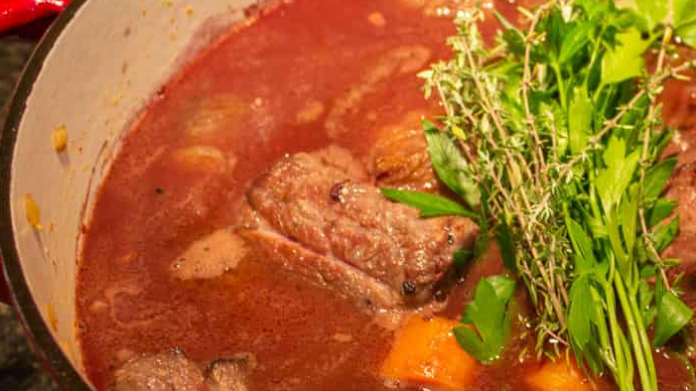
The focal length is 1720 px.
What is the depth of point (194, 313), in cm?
44.6
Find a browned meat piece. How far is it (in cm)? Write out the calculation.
Location: (351, 232)
Opposite edges: (249, 188), (449, 275)
Span in the image = √((449 − 249)² + (275 − 188)²) = 218 px
True span ≈ 5.8 cm
Depth = focal length × true span ÷ span in the image = 1720 × 5.8 ÷ 218 = 45.8 cm
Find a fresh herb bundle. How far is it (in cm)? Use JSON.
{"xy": [577, 176], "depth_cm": 43.2}
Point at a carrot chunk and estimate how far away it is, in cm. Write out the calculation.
Location: (429, 356)
Opposite edges: (392, 343), (474, 370)
Span in the image = √((474 − 392)² + (370 − 343)²) = 86 px
True span ≈ 2.2 cm
Depth = focal length × true span ÷ span in the image = 1720 × 2.2 ÷ 86 = 44.0 cm
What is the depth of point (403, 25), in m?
0.534
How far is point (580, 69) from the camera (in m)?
0.474
